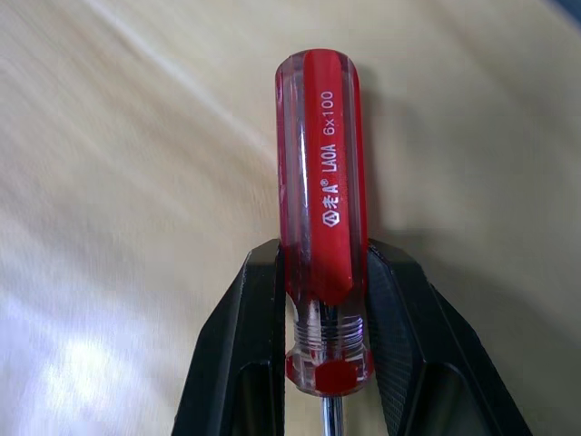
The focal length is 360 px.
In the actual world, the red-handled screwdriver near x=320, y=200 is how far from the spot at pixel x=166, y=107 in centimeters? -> 6.3 centimeters or so.
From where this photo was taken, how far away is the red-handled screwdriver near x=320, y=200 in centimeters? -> Its depth is about 8.8 centimeters.
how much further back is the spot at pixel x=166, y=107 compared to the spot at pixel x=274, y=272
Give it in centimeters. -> It's 3.7 centimeters farther away.
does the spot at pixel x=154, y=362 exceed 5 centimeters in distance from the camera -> yes
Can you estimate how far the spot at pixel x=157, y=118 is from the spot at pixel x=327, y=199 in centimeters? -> About 6.5 centimeters.
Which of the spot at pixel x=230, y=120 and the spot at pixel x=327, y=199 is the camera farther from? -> Looks like the spot at pixel x=230, y=120.
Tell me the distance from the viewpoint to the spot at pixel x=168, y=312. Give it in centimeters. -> Approximately 10.7 centimeters.
